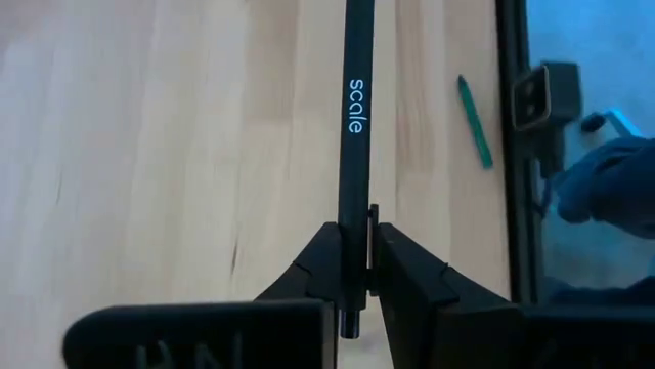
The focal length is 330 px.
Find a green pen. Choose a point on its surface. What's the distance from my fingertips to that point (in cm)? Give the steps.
Where the fingertips would meet: pixel (361, 246), depth ≈ 11.0 cm
Green pen: pixel (465, 92), depth ≈ 30.1 cm
Forward = object depth − fingertip depth = 30.1 − 11.0 = 19.1 cm
Right of the fingertips ≈ 11.3 cm
Down from the fingertips ≈ -10.6 cm
Distance = √(forward² + right² + down²) = √(19.1² + 11.3² + (-10.6)²) = 24.6 cm
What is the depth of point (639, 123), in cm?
109.6
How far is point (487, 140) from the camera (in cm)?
29.9
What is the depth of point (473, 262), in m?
0.281
